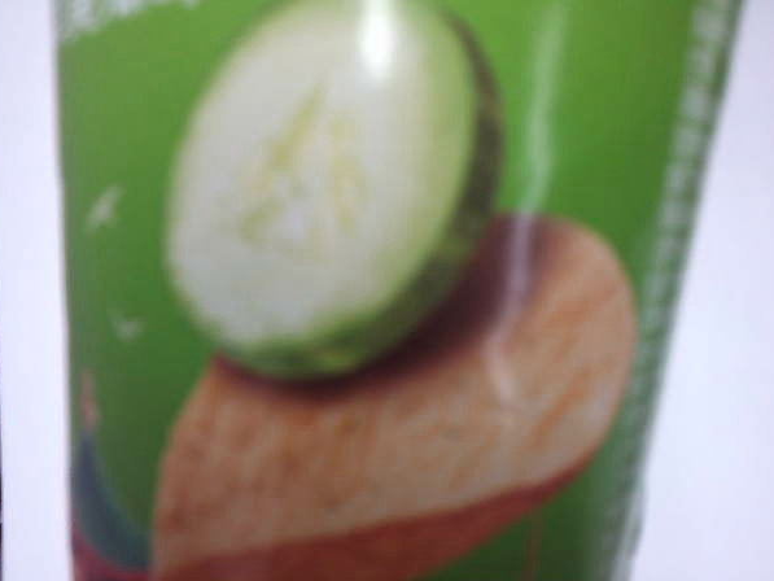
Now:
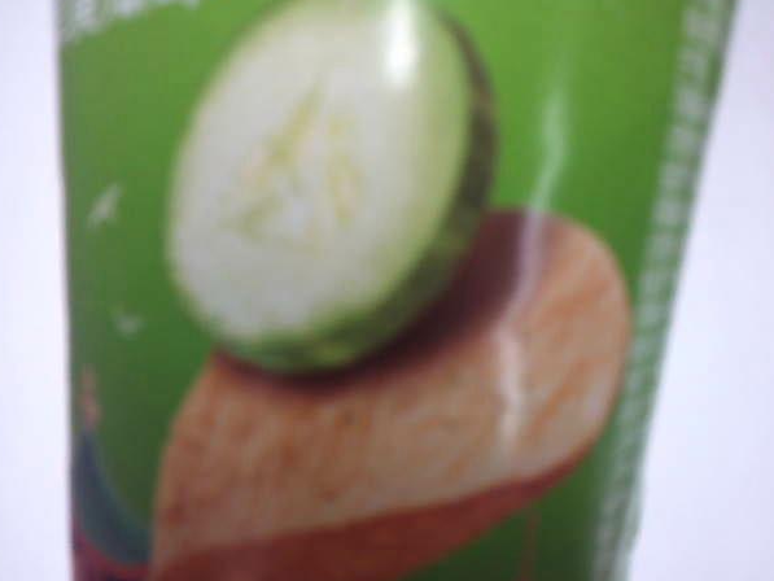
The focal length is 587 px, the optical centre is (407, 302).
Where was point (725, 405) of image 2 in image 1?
[773, 489]
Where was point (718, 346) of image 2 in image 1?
[759, 428]
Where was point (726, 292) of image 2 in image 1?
[760, 371]
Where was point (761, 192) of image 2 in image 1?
out of view
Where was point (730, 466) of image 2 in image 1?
out of view
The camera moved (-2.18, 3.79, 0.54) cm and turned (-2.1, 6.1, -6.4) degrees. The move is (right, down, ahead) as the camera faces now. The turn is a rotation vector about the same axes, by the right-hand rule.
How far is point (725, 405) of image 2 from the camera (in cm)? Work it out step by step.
In image 1: (773, 489)
Lens distortion: small
Without the rotation = (773, 489) rotated by (2.1, -6.1, 6.4) degrees = (668, 490)
Disparity in y = 490 − 405 = 85 px
Pixels from centre = 490 − 302 = 188 px
Depth = (focal length × move down − pixels from centre × move ahead) / disparity = (587 × 3.79 − 188 × 0.54) / 85 = (2224.73 − 101.52) / 85 = 2123.21 / 85 = 25.0 cm
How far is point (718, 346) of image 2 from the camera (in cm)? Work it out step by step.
In image 1: (759, 428)
Lens distortion: small
Without the rotation = (759, 428) rotated by (2.1, -6.1, 6.4) degrees = (663, 432)
Disparity in y = 432 − 346 = 86 px
Pixels from centre = 432 − 302 = 130 px
Depth = (focal length × move down − pixels from centre × move ahead) / disparity = (587 × 3.79 − 130 × 0.54) / 86 = (2224.73 − 70.2) / 86 = 2154.53 / 86 = 25.1 cm
